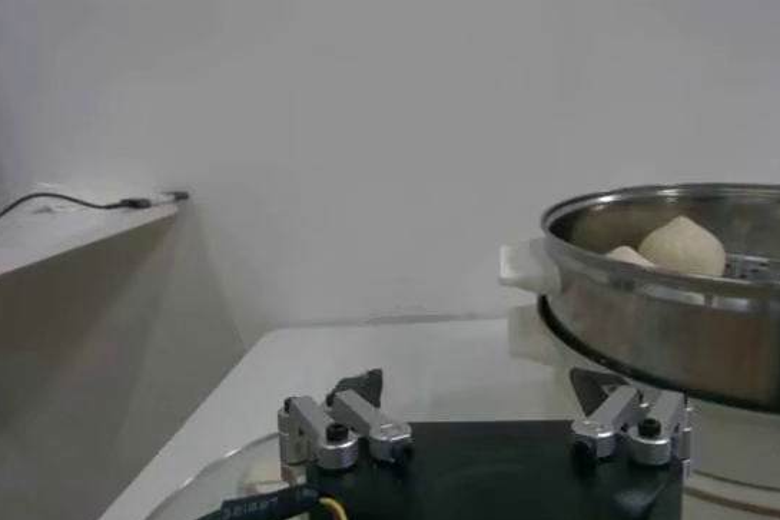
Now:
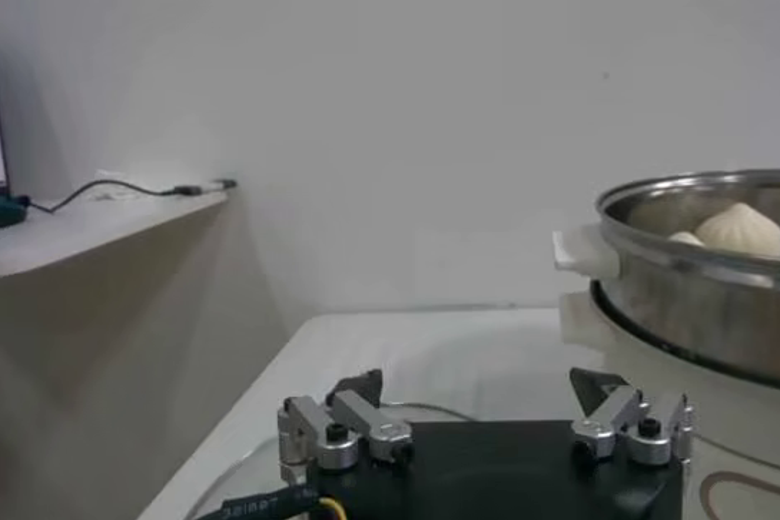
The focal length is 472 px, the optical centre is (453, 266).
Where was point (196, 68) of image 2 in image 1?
[143, 76]
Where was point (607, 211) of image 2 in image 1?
[551, 227]
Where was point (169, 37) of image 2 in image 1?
[114, 45]
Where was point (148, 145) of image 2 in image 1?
[92, 155]
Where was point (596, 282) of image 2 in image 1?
[543, 297]
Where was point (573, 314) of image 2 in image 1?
[520, 327]
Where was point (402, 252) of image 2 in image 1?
[361, 264]
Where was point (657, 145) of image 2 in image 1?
[609, 157]
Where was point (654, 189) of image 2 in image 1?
[598, 203]
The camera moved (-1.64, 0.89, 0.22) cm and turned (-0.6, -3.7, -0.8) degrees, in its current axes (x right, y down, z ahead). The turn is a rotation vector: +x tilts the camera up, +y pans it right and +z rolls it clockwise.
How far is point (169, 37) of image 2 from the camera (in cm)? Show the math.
Same point in image 1: (114, 45)
Lens distortion: small
Without the rotation = (114, 45) rotated by (0.6, 3.7, 0.8) degrees = (160, 44)
Parallax in x = 160 − 169 = -9 px, too small to triangulate
Estimated depth ≈ 65.7 cm
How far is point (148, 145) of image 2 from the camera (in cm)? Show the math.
Same point in image 1: (92, 155)
Lens distortion: small
Without the rotation = (92, 155) rotated by (0.6, 3.7, 0.8) degrees = (139, 150)
Parallax in x = 139 − 148 = -9 px, too small to triangulate
Estimated depth ≈ 71.2 cm
